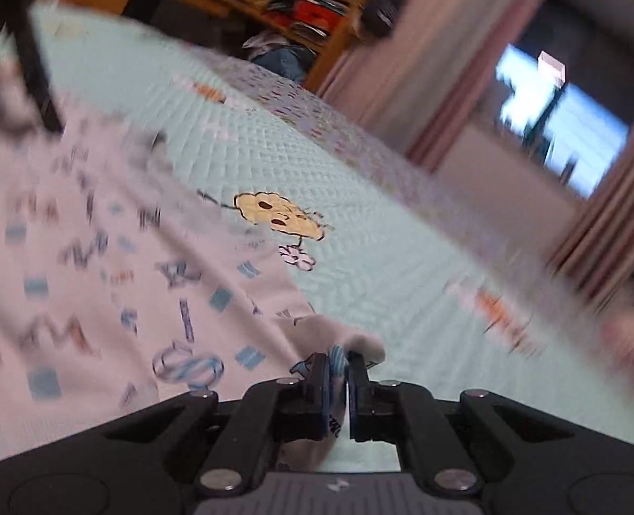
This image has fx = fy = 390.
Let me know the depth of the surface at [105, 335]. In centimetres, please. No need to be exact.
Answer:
About 15 cm.
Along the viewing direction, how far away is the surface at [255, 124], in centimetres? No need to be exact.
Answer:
62 cm or so.
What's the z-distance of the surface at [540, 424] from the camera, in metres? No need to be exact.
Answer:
It's roughly 0.07 m from the lens.
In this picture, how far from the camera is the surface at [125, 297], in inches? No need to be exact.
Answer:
Close to 7 in.
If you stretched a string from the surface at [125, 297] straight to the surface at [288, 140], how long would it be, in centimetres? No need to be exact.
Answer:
Straight line: 52 cm.
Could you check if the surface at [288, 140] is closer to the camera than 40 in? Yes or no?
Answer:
Yes
